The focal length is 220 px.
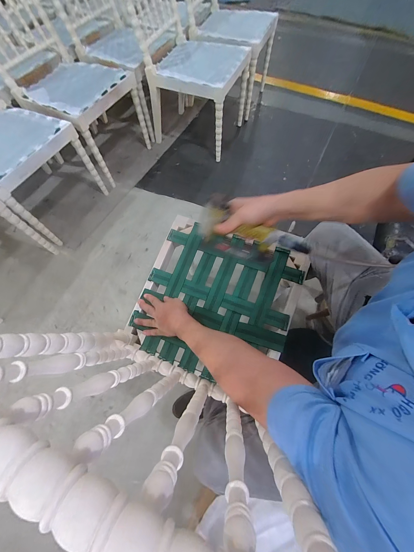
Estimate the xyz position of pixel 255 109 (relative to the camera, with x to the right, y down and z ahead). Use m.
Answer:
(0.379, -1.293, 1.672)

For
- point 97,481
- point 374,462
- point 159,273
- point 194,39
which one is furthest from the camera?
point 194,39

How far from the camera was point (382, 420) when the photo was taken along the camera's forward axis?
18.2cm

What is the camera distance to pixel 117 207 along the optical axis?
1280 mm

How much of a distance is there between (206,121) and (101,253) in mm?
1225

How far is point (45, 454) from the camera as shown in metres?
0.131

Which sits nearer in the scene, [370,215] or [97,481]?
[97,481]

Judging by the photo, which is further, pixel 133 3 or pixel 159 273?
pixel 133 3

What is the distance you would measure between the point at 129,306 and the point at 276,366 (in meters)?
0.853

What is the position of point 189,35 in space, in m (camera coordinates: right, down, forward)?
(-0.109, -1.489, 1.336)

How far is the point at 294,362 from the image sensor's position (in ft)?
2.947

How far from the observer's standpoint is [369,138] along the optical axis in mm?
1474

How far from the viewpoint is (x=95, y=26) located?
145.1 centimetres

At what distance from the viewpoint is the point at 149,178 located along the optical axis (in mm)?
1411

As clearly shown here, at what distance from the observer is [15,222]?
97.0cm

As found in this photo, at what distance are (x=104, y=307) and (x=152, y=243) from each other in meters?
0.435

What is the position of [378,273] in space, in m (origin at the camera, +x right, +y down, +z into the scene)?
(0.404, -0.006, 0.508)

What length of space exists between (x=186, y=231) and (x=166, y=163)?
963mm

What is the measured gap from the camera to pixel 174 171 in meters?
1.435

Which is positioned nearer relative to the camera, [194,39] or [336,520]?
[336,520]

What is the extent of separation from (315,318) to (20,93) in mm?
1848

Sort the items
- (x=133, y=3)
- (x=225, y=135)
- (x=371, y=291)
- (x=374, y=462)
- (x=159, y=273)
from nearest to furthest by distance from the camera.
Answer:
(x=374, y=462), (x=371, y=291), (x=159, y=273), (x=133, y=3), (x=225, y=135)

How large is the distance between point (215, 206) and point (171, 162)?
4.028ft
